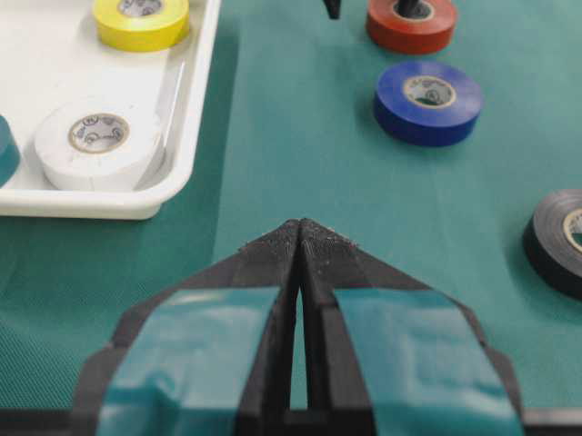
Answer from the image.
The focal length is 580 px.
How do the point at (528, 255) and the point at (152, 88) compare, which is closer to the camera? the point at (528, 255)
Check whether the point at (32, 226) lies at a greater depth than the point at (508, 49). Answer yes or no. no
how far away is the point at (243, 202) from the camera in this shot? approx. 31.0 centimetres
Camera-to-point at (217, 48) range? approx. 41.1 centimetres
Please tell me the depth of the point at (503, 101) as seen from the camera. approx. 38.5 centimetres
